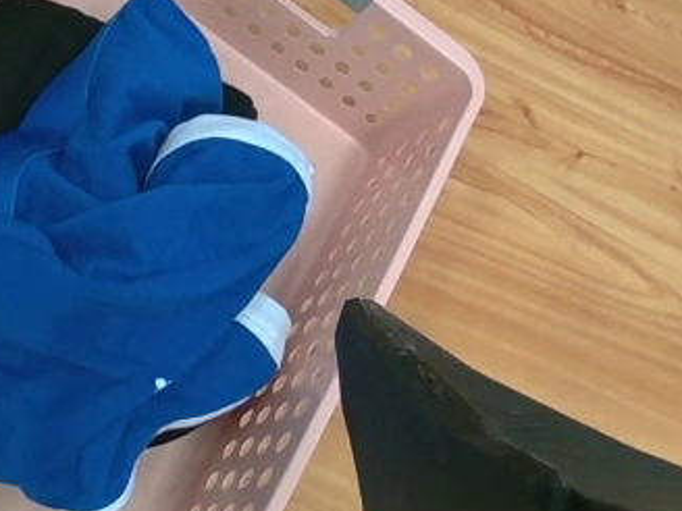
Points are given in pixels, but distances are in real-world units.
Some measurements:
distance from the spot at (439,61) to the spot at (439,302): 12.6 cm
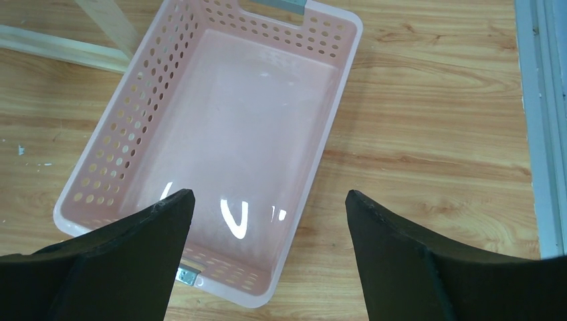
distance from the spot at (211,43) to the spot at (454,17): 32.9 cm
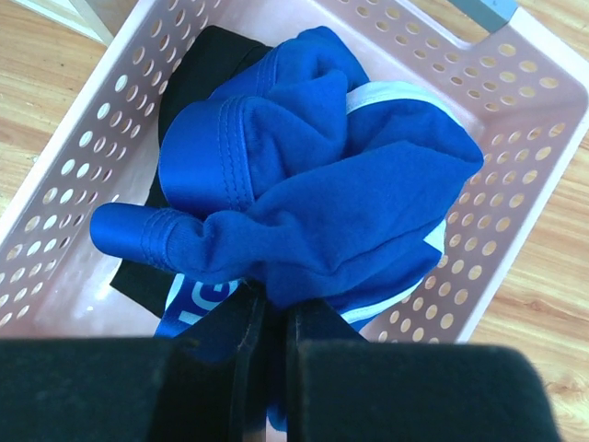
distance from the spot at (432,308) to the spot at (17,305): 22.4 cm
